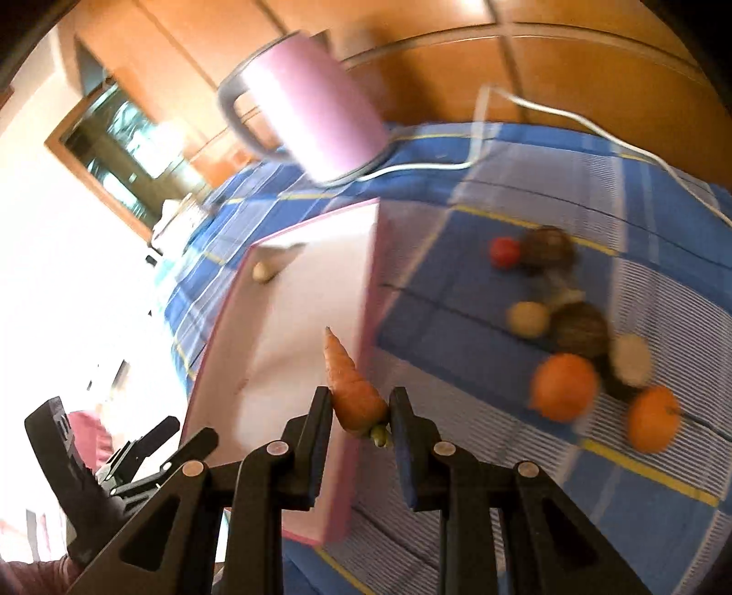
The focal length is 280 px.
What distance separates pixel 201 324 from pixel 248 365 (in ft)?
0.516

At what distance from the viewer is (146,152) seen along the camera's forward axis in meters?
2.599

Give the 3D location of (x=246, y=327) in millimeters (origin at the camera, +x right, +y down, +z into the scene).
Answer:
(-129, 9, 303)

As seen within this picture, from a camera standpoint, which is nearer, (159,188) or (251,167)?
(251,167)

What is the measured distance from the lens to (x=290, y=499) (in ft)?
0.208

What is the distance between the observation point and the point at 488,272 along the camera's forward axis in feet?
0.677

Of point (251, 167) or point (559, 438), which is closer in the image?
point (559, 438)

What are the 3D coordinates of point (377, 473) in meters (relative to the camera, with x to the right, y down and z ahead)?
(0.011, 0.100, 0.164)

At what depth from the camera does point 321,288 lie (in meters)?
0.274

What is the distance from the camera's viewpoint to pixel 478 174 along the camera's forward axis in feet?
0.868

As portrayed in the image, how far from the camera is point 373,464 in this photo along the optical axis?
169 mm

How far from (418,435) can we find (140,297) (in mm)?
2882

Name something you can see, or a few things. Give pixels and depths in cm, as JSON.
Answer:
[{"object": "tapered orange carrot", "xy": [354, 389], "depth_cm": 11.9}]

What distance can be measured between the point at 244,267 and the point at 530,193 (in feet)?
1.121

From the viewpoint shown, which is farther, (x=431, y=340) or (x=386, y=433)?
(x=431, y=340)

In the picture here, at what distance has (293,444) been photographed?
82 millimetres

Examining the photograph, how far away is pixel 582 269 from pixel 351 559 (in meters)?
0.270

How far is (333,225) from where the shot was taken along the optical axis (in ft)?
0.990
